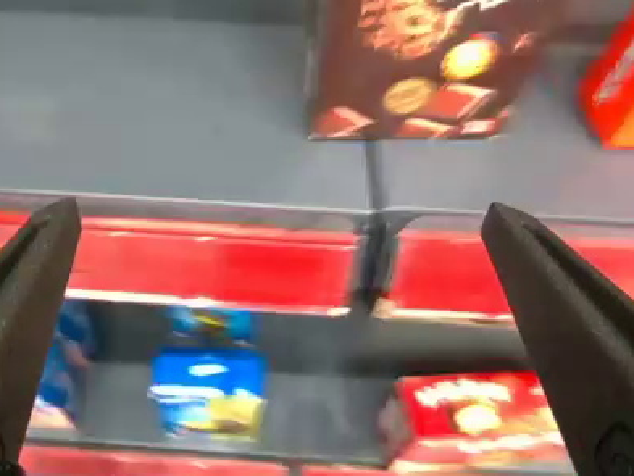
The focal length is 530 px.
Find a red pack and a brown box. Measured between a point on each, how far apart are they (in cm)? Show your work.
Red pack: at (467, 420), depth ~ 47.9 cm
Brown box: at (437, 10), depth ~ 20.0 cm
Offset in the image plane ~ 28.7 cm
Depth offset = 47.9 - 20.0 = 27.9 cm
Straight-line distance = sqrt(offset in the image plane**2 + depth offset**2) = sqrt(28.7**2 + 27.9**2) = 40.0 cm
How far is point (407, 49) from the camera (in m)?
0.21
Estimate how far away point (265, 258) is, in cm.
23.0
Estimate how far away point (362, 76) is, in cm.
22.4
